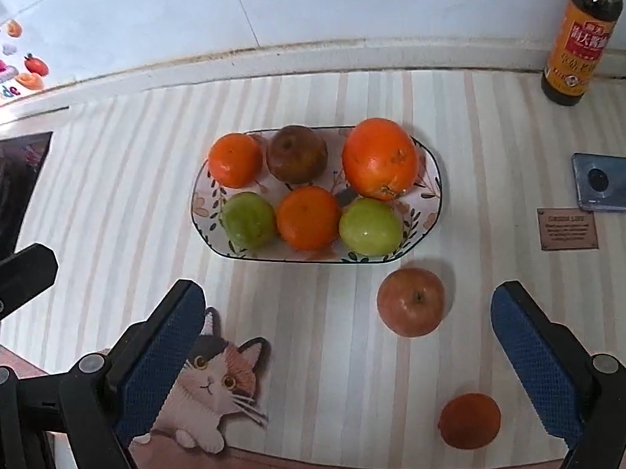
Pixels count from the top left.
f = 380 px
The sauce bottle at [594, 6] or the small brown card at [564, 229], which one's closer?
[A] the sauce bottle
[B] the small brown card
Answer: A
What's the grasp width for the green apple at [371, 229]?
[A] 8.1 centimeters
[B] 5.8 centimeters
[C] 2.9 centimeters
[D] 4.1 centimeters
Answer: B
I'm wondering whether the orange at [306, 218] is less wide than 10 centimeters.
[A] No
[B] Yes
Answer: B
